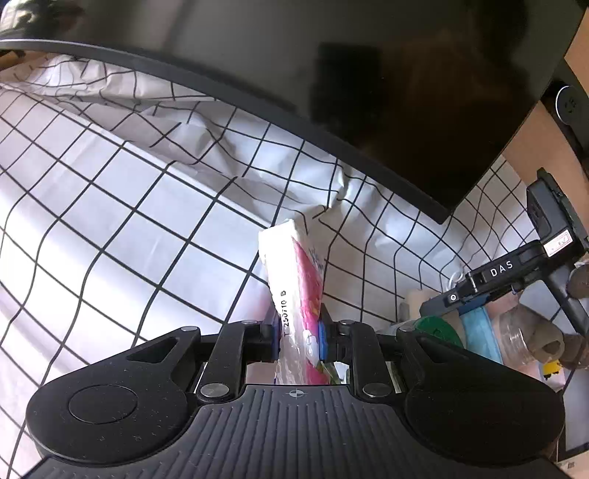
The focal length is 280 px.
How far is the black grid located at (110, 192) to the dark monitor located at (368, 92) (millimeters)?
Answer: roughly 224mm
What is the depth value of the black grid located at (110, 192) (millimeters)?
Answer: Around 170mm.
What's the as-the-crow-flies distance from the surface at (292, 148) to the surface at (483, 51) (millimeters)?
Answer: roughly 243mm
How much distance separates the camera from the surface at (517, 182) (millimeters)?
Answer: It's 343mm away.
Compute the depth of the dark monitor located at (368, 92) in camera coordinates. (Unit: millimeters)
Answer: The camera is 205mm from the dark monitor located at (368, 92).
Which is further into the scene, the surface at (147, 56) or the surface at (292, 148)?
Answer: The surface at (292, 148), it's more distant.
As seen in the photo, which lies farther from the camera: the surface at (301, 253) or the surface at (256, 222)?
Answer: Farther: the surface at (256, 222)
Could you work out the distance between the surface at (147, 56) and the surface at (301, 253) (millimeters)?
Answer: Around 255mm.
